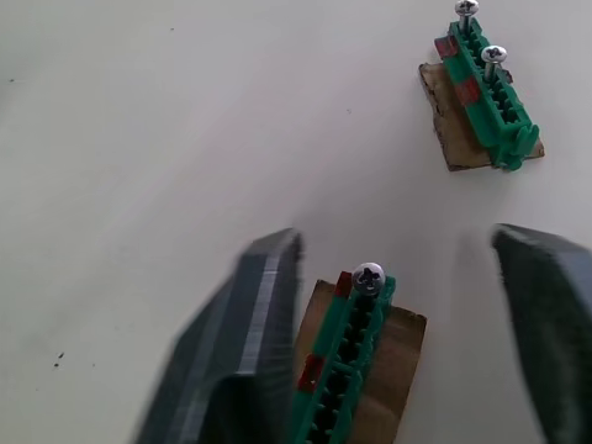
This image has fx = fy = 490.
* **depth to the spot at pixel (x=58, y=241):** 130 mm.
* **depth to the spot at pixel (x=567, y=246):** 83 mm.
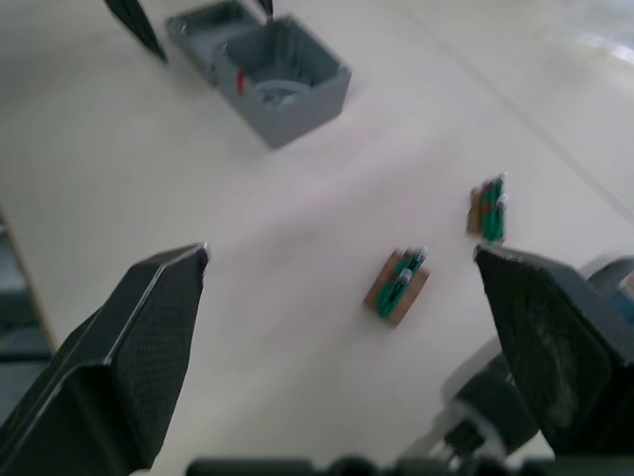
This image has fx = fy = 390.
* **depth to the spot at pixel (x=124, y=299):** 68 mm.
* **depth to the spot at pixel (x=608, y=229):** 287 mm.
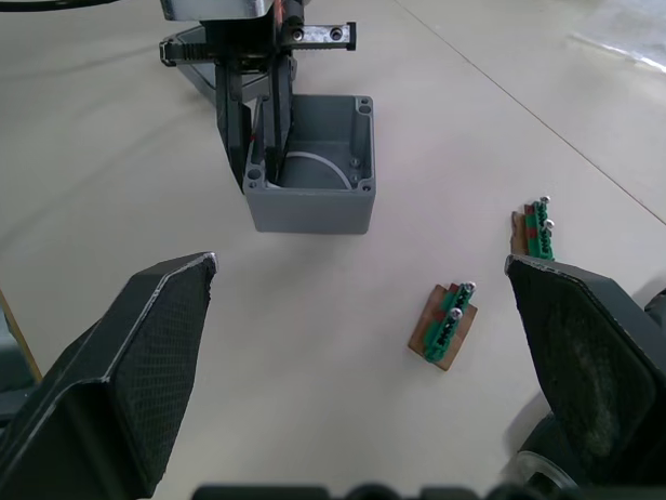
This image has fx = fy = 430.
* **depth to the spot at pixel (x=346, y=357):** 227 mm.
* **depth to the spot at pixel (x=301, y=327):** 233 mm.
